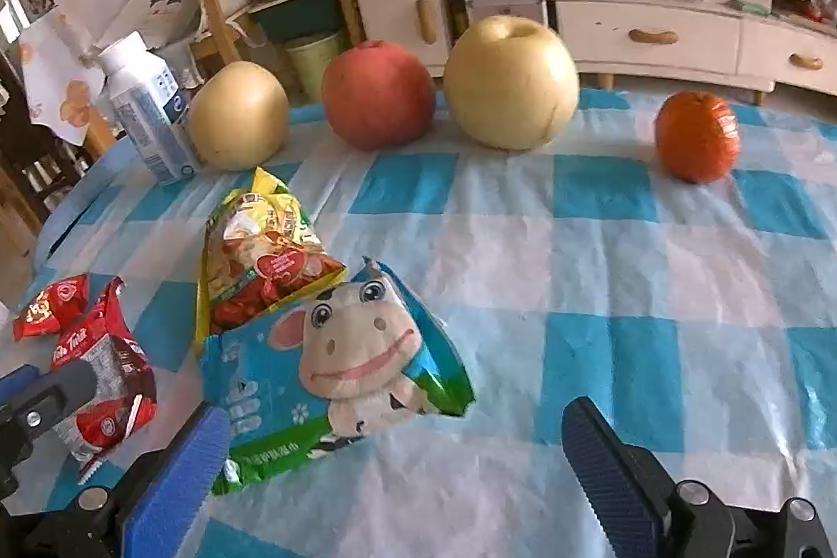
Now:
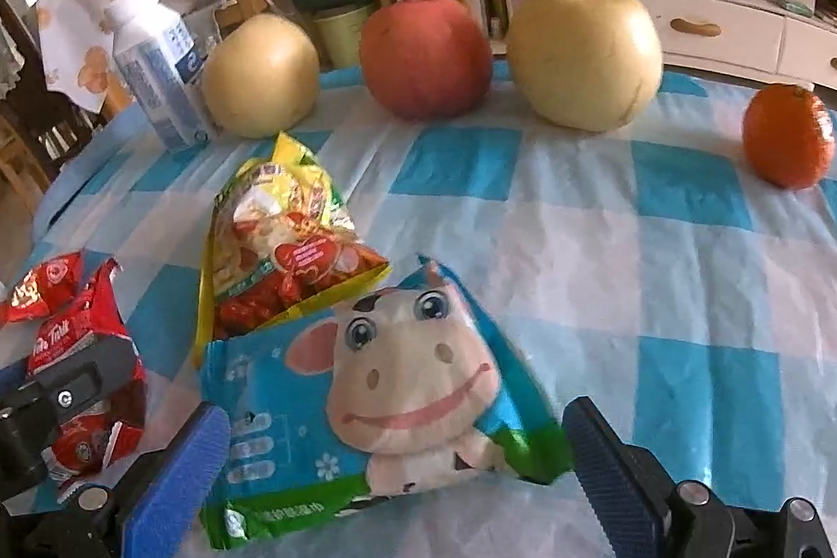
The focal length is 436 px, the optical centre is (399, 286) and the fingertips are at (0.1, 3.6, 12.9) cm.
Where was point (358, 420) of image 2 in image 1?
[320, 376]
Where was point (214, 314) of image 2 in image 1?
[210, 315]
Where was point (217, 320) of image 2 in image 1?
[212, 319]
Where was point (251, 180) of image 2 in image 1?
[236, 207]
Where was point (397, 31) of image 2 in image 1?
[350, 77]
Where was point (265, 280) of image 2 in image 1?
[250, 284]
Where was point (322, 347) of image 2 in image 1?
[294, 328]
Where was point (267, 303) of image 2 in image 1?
[252, 303]
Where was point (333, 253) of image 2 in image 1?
[302, 261]
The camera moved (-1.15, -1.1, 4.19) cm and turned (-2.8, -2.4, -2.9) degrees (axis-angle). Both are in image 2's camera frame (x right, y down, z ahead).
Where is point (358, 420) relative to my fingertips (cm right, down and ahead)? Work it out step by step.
In image 1: (320, 376)
Lens distortion: small
Corrected for the turn = (320, 376) rotated by (2.8, 2.4, 2.9) degrees = (335, 350)
Parallax in y = 350 − 420 = -70 px
Pixels from centre = 350 − 286 = 64 px
Depth = (focal length × move down − pixels from centre × move ahead) / parallax = (436 × (-1.1) − 64 × 4.19) / (-70) = (-479.6 − 268.16) / (-70) = -747.76 / (-70) = 10.7 cm
Right of the camera = (x − centre x) × depth / focal length = (358 − 399) × 10.7 / 436 = -1.0 cm
Down from the camera = (y − centre y) × depth / focal length = (420 − 286) × 10.7 / 436 = 3.3 cm
Offset = (right, down, depth) − fingertips = (-1.0, 3.3, 10.7) − (0.1, 3.6, 12.9) = (-1.1, -0.3, -2.2) cm
Between the fingers? yes
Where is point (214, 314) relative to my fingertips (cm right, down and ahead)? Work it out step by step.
In image 1: (210, 315)
Lens distortion: small
Corrected for the turn = (210, 315) rotated by (2.8, 2.4, 2.9) degrees = (231, 284)
Parallax in y = 284 − 314 = -30 px
Pixels from centre = 284 − 286 = -2 px
Depth = (focal length × move down − pixels from centre × move ahead) / parallax = (436 × (-1.1) − (-2) × 4.19) / (-30) = (-479.6 − (-8.38)) / (-30) = -471.22 / (-30) = 15.7 cm
Right of the camera ≈ -7.1 cm
Down from the camera ≈ 1.1 cm
Offset = (right, down, depth) − fingertips = (-7.1, 1.1, 15.7) − (0.1, 3.6, 12.9) = (-7.2, -2.5, 2.8) cm
Between the fingers? no
